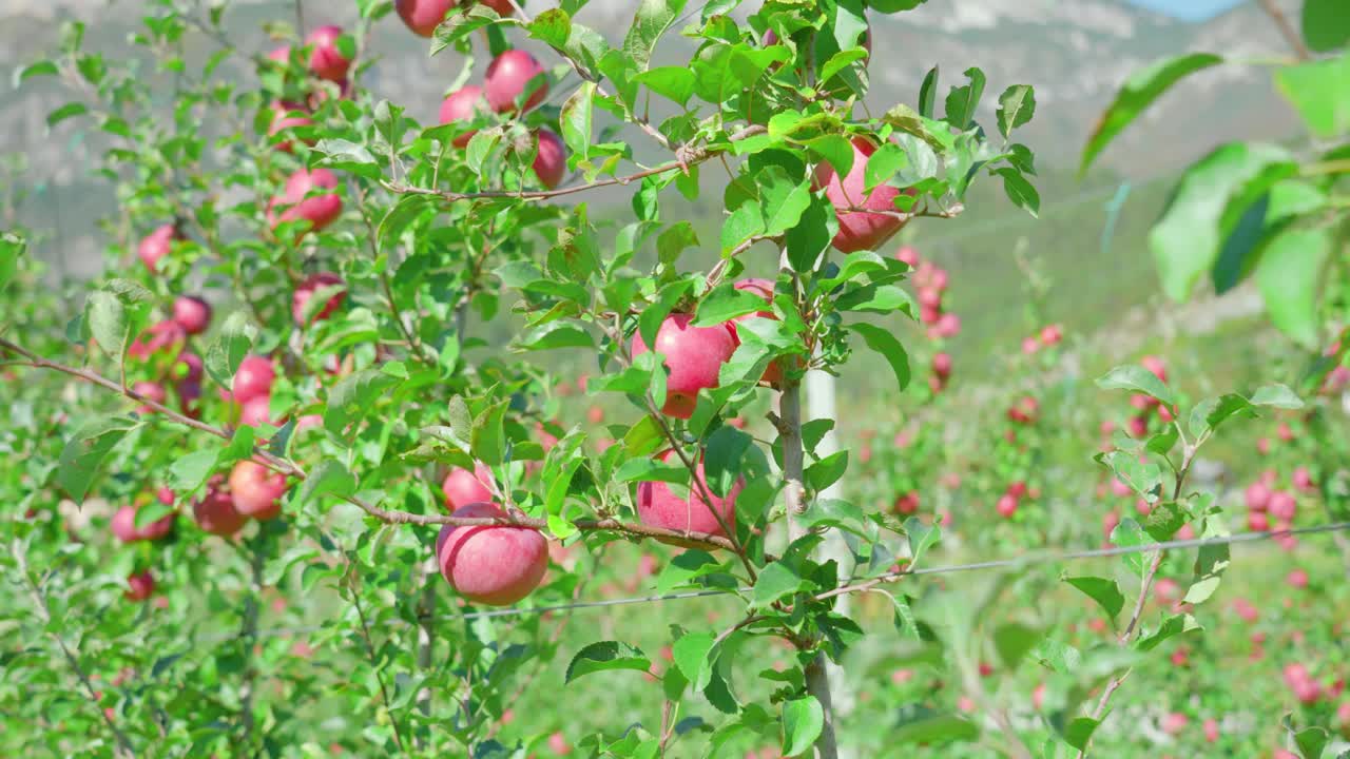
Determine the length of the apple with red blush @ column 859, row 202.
0.076 m

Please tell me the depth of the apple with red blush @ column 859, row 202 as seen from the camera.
1.004 m

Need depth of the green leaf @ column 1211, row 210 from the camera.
0.559 m

